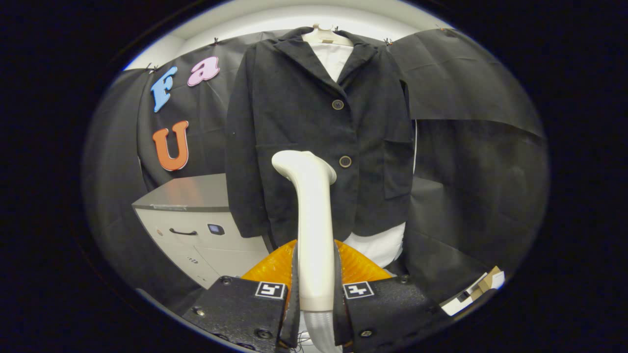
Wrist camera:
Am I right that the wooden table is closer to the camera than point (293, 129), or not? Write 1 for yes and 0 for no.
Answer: No wooden table in view, so I can't say.
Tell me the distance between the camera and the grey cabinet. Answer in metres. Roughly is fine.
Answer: Estimated at 0.30 m.
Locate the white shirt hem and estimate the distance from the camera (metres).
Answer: (379, 245), 0.36 m
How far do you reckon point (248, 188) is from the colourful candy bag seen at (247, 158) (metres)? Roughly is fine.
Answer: I don't see a colourful candy bag.
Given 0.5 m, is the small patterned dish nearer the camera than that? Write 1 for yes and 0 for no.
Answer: I can't see the small patterned dish here.
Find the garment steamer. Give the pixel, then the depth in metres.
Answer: (311, 216), 0.13 m
